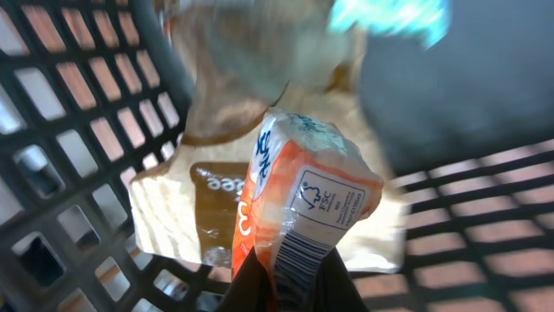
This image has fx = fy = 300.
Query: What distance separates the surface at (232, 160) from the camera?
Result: 0.149 m
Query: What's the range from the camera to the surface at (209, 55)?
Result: 0.172 m
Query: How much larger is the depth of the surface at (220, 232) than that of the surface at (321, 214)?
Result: 0.094 m
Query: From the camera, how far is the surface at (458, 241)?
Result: 0.176 m
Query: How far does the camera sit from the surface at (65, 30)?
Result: 0.179 m
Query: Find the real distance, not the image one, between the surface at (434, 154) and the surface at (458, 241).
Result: 0.089 m
